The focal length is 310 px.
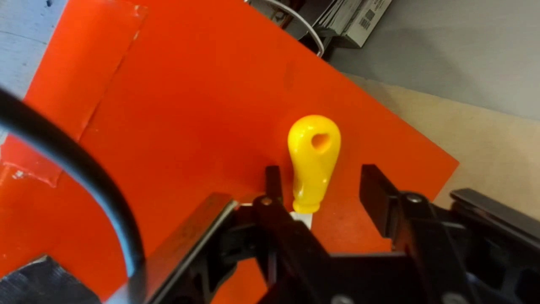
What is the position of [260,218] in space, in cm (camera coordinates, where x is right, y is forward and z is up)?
(-0.4, 11.3, -2.4)

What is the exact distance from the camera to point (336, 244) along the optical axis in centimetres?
21.0

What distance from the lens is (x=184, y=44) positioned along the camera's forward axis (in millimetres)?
136

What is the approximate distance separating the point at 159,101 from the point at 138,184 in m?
0.041

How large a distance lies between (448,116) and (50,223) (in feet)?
1.057

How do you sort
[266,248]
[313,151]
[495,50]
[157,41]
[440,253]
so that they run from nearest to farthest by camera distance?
1. [440,253]
2. [266,248]
3. [157,41]
4. [313,151]
5. [495,50]

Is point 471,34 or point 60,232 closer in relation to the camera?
point 60,232

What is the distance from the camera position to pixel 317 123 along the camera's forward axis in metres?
0.163

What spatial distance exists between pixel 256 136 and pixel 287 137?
0.018m

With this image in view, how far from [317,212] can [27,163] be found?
0.150 meters

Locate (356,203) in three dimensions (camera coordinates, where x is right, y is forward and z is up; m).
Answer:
(0.056, 0.204, -0.033)

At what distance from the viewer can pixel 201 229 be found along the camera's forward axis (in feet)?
0.340

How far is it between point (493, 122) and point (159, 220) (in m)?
0.276

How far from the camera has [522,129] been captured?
0.248 metres

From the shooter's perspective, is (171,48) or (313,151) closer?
(171,48)

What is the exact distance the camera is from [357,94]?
178 mm

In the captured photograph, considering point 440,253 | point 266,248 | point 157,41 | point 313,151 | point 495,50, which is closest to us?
point 440,253

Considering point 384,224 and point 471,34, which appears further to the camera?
point 471,34

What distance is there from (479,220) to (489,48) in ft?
0.868

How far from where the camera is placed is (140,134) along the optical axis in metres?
0.142

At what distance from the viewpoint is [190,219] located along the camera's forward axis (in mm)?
110

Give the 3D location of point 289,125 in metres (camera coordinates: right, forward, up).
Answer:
(0.009, 0.168, 0.015)

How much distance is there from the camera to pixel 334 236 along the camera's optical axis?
0.680ft
